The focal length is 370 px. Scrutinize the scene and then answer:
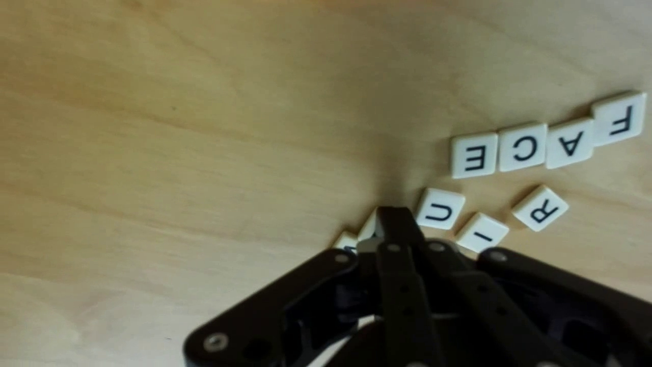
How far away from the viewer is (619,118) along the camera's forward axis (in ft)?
0.490

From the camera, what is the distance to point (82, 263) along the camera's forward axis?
18.5 cm

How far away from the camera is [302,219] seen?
175mm

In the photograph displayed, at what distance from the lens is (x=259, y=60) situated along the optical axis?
0.136 metres

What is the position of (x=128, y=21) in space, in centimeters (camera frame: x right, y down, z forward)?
(-6.8, -5.6, 12.8)

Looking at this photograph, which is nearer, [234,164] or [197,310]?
[234,164]

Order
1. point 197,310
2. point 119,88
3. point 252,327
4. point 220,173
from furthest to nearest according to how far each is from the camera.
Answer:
point 197,310, point 220,173, point 119,88, point 252,327

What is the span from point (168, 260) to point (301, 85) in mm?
111

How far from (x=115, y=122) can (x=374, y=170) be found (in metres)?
0.106

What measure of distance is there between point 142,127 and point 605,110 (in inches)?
7.21

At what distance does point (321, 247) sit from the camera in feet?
0.603

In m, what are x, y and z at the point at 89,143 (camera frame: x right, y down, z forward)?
(-0.096, -0.017, 0.151)

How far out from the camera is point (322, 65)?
0.138 m

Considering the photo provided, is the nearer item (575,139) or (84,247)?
(575,139)

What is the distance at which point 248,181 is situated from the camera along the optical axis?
0.163 m

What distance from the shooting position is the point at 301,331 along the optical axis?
0.103m

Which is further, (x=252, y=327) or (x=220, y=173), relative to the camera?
(x=220, y=173)

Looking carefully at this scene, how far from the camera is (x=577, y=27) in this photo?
0.440 feet

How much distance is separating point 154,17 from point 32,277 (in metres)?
0.150

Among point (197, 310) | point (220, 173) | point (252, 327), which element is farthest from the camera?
point (197, 310)

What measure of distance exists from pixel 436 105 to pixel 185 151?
103 millimetres

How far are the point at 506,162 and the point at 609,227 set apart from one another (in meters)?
0.074

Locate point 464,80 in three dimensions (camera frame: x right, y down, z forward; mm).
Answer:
(52, -40, 143)
